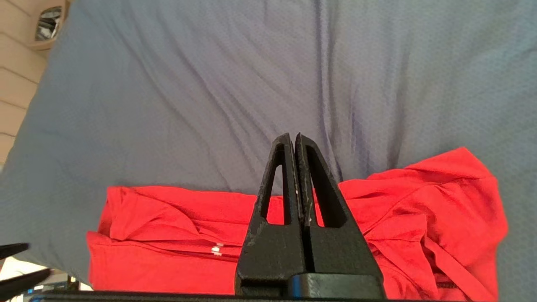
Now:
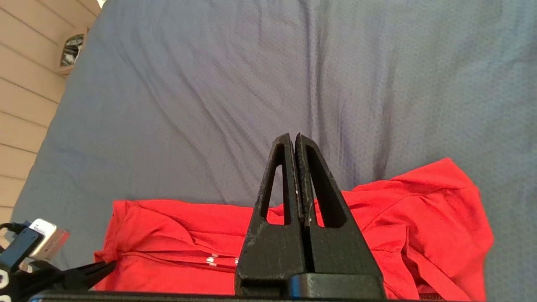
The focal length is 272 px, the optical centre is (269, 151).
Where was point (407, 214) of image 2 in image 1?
[424, 203]
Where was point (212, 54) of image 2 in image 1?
[213, 32]
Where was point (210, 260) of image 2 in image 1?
[215, 249]
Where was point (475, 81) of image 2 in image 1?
[490, 70]
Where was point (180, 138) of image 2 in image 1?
[180, 121]
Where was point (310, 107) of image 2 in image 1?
[320, 91]
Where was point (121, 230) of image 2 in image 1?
[118, 217]
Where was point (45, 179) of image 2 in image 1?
[27, 163]
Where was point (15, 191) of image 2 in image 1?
out of view
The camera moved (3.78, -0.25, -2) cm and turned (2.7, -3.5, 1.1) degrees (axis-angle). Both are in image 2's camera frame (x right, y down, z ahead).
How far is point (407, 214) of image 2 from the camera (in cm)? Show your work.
In image 1: (424, 203)
Lens distortion: small
With the camera's turn undone = (424, 203) rotated by (-2.7, 3.5, -1.1) degrees = (450, 215)
Shift in x = 450 - 407 = 43 px
Pixels from centre = 450 - 269 = 181 px
Depth = (focal length * move right - pixels from centre * move ahead) / shift = (272 * 3.78 - 181 * (-2)) / 43 = (1028.16 - (-362)) / 43 = 1390.16 / 43 = 32.3 cm
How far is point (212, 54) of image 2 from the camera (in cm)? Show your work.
In image 1: (213, 32)
Lens distortion: small
With the camera's turn undone = (213, 32) rotated by (-2.7, 3.5, -1.1) degrees = (229, 49)
Shift in x = 229 - 212 = 17 px
Pixels from centre = 229 - 269 = -40 px
Depth = (focal length * move right - pixels from centre * move ahead) / shift = (272 * 3.78 - (-40) * (-2)) / 17 = (1028.16 - 80) / 17 = 948.16 / 17 = 55.8 cm
